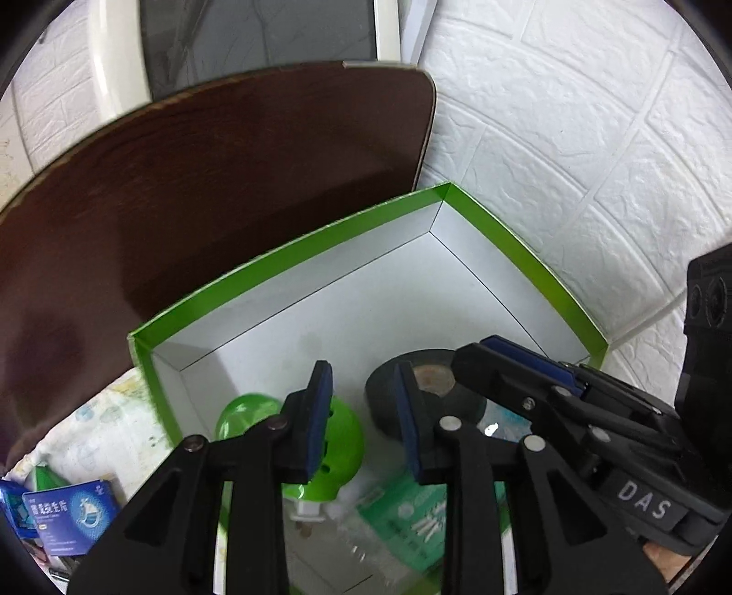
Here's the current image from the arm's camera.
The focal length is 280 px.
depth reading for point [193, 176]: 0.103 meters.
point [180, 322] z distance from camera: 0.137 meters.
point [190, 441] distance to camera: 0.063 meters.
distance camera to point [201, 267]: 0.145 meters.
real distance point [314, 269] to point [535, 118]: 0.198 meters.
